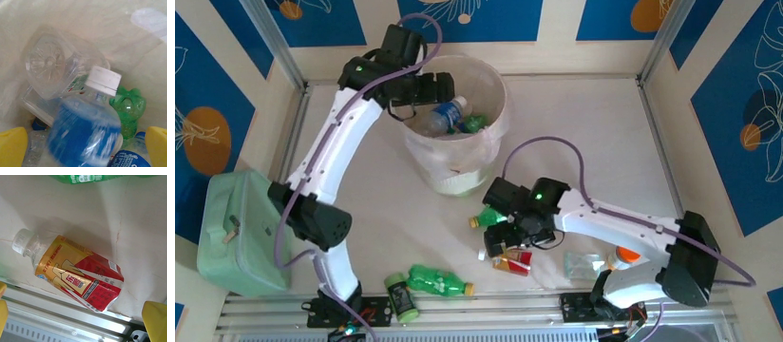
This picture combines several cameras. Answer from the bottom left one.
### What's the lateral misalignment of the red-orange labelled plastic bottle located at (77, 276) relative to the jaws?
right by 2 millimetres

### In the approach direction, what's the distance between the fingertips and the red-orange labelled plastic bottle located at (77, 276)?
47 millimetres

